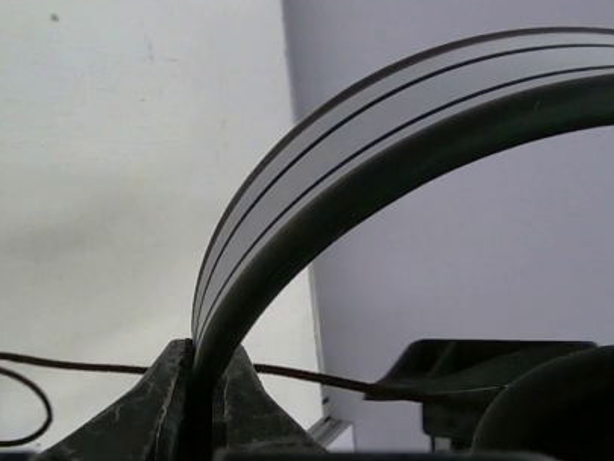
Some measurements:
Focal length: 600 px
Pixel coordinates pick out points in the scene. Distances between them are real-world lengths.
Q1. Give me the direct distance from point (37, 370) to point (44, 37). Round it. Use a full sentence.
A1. distance from point (37, 370) to point (44, 37) is roughly 26cm

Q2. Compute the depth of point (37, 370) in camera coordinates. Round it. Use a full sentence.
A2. The depth of point (37, 370) is 42cm.

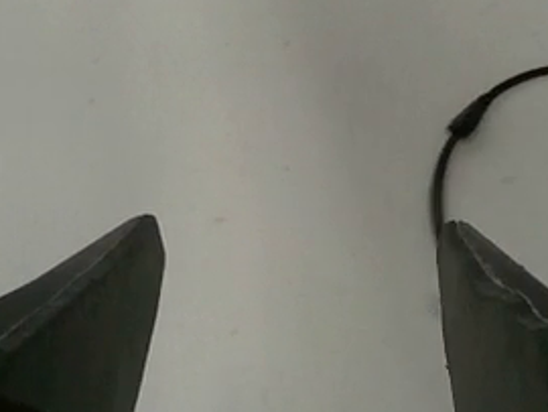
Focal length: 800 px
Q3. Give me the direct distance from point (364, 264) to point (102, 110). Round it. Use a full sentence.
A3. distance from point (364, 264) to point (102, 110) is roughly 21cm

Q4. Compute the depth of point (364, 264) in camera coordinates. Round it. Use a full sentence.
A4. The depth of point (364, 264) is 39cm.

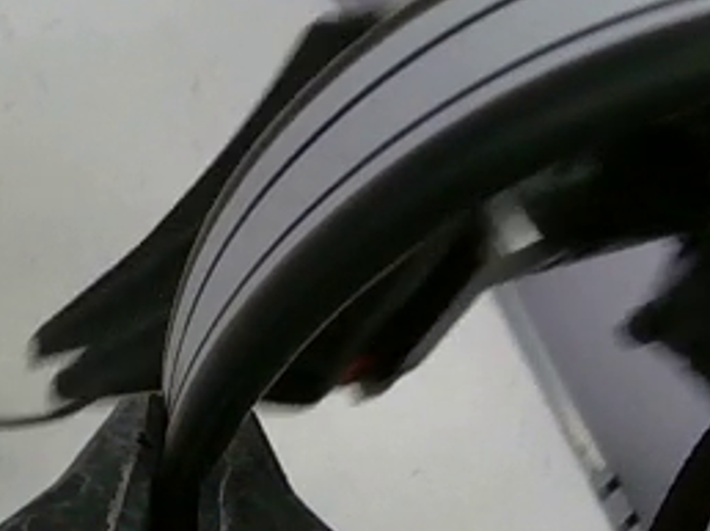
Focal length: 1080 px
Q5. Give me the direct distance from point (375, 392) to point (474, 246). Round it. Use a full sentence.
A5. distance from point (375, 392) to point (474, 246) is roughly 7cm

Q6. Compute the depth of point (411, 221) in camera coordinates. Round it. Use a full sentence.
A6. The depth of point (411, 221) is 10cm.

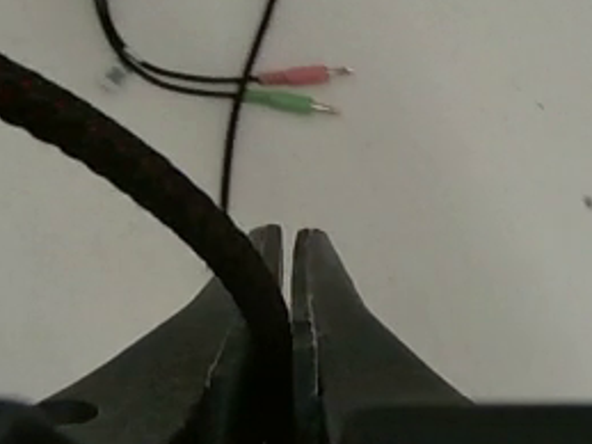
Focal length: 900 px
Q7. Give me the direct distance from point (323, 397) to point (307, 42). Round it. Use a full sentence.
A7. distance from point (323, 397) to point (307, 42) is roughly 39cm

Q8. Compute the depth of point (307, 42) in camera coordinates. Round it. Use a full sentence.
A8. The depth of point (307, 42) is 45cm.

